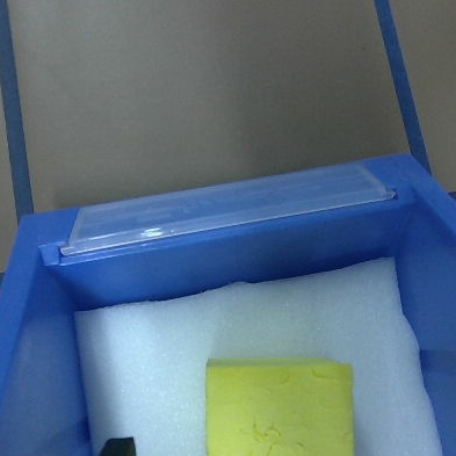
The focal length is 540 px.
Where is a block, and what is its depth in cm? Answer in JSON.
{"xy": [281, 440], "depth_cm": 21.1}
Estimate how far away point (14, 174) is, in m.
0.313
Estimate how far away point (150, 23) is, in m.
0.335
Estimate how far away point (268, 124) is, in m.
0.329
